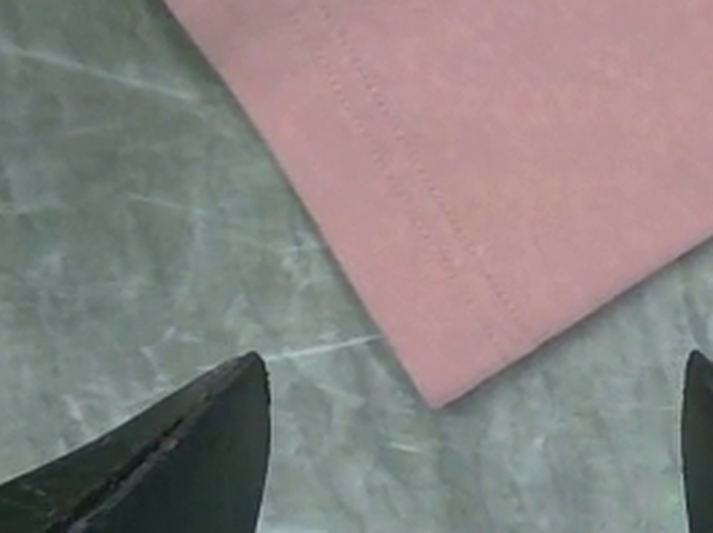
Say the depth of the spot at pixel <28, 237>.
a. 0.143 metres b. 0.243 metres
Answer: b
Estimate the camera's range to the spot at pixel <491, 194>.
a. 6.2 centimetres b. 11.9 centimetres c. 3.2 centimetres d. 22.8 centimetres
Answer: d
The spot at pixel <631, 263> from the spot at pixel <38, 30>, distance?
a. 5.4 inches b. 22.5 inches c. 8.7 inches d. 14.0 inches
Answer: a
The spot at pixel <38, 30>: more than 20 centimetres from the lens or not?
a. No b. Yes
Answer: b
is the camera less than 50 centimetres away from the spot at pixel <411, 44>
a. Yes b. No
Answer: a
